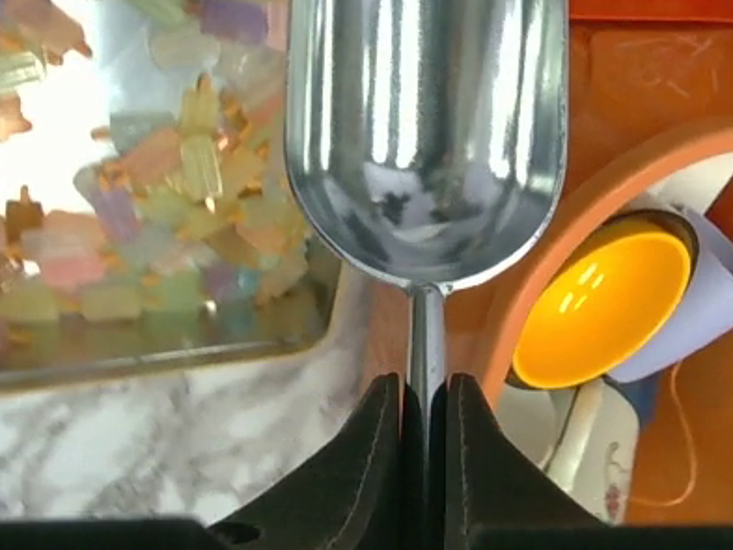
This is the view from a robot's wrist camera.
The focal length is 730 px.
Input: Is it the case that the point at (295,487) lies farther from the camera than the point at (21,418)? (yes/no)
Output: no
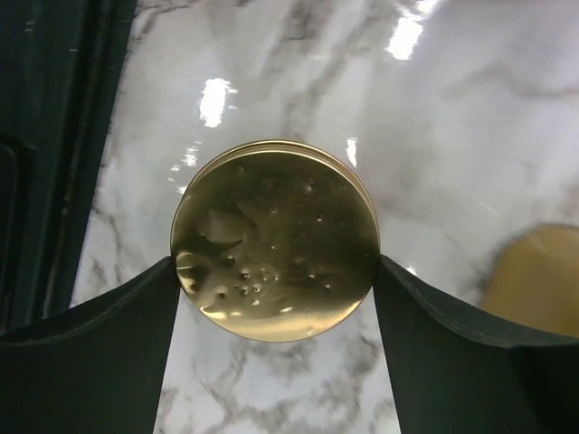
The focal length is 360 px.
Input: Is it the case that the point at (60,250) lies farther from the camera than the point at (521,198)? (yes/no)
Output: yes
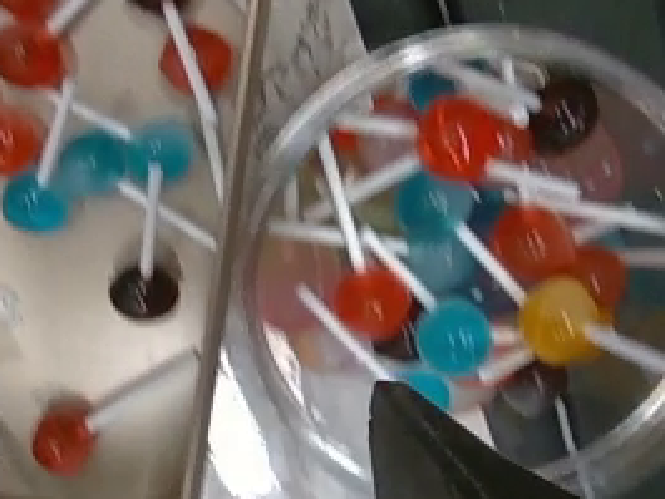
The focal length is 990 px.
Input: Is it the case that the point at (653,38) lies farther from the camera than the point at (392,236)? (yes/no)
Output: yes
